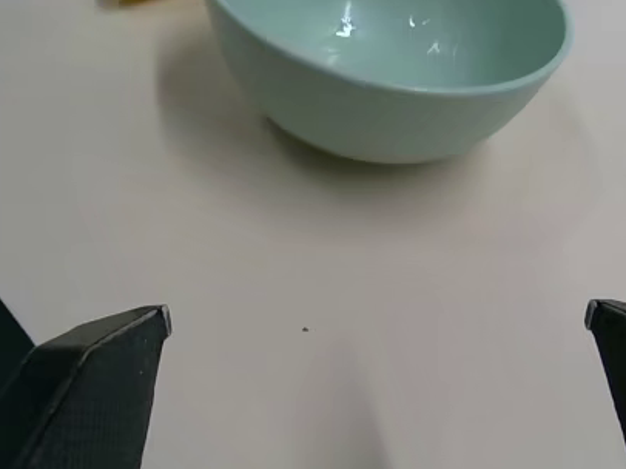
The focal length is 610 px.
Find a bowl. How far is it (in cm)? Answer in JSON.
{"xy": [381, 31], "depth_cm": 26.6}
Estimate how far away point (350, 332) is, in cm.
18.9
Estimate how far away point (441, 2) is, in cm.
26.5
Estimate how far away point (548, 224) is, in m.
0.231
